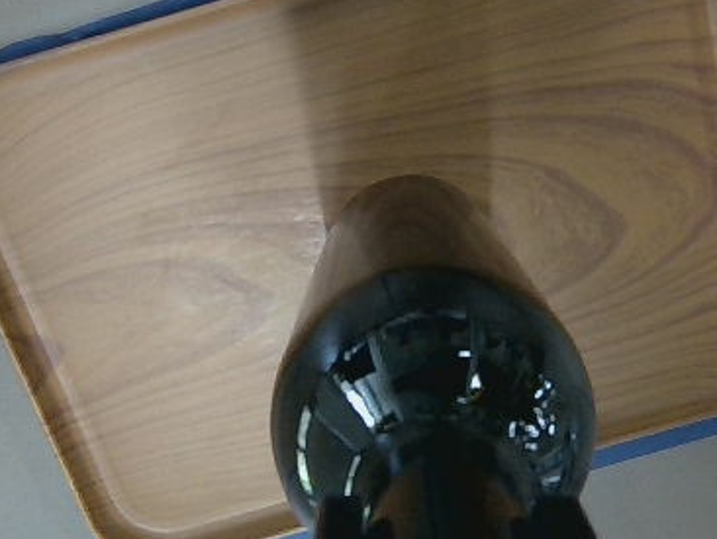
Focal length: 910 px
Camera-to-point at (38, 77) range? 33.6 centimeters
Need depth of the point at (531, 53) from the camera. 34.1 centimeters
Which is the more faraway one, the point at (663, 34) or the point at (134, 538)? the point at (134, 538)
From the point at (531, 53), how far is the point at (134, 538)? 26.7 centimeters
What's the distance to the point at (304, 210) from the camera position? 35.9 centimeters
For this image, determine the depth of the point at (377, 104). 34.6 centimeters
